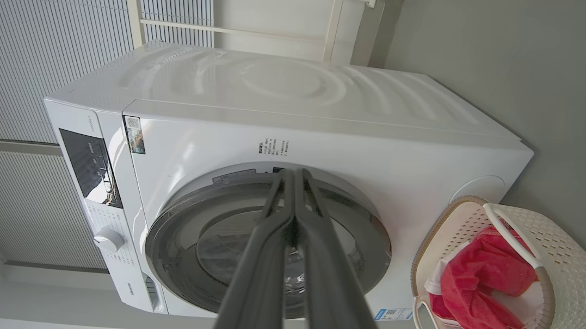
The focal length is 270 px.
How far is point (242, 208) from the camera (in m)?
0.446
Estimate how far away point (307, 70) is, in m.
0.601
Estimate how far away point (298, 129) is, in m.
0.414
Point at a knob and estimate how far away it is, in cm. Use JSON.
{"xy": [108, 240], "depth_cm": 51.6}
